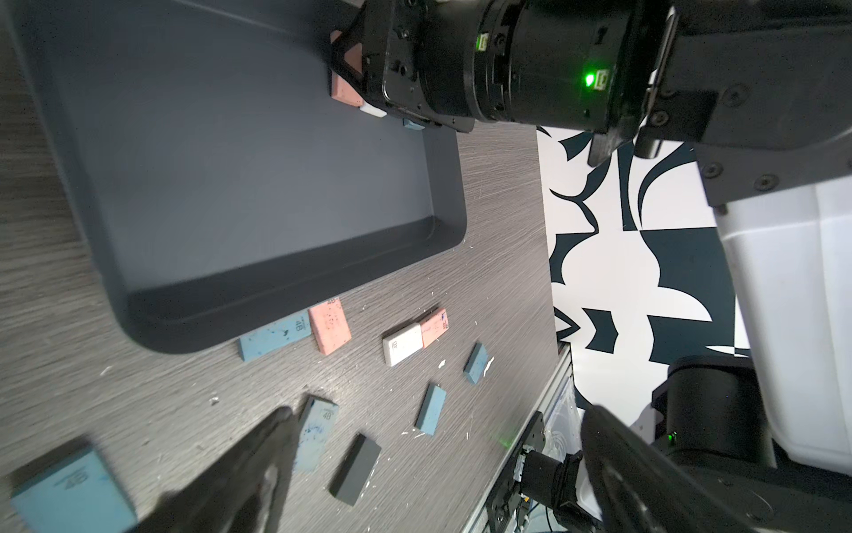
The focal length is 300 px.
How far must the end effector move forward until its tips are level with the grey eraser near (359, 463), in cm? 9.0 centimetres
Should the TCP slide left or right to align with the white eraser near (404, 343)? Left
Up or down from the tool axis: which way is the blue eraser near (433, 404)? Down
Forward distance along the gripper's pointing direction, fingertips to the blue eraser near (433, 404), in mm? 164 millimetres
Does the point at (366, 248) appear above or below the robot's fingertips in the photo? Above
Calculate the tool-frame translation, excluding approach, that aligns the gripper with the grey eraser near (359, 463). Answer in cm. Left: 6.4 centimetres, down: 17.6 centimetres
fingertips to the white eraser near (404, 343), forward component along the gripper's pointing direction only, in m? 0.165 metres
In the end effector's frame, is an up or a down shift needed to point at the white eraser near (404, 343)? Down
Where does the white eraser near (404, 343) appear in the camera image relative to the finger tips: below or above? Above
